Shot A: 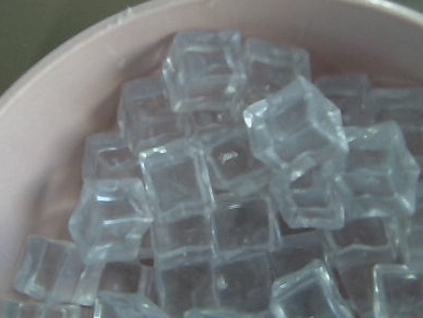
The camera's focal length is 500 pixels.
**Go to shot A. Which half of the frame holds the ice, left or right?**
right

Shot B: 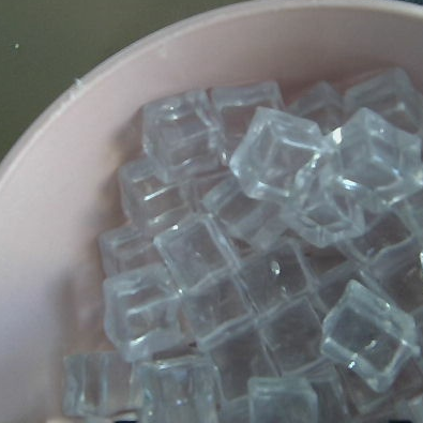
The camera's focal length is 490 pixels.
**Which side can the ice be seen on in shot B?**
right

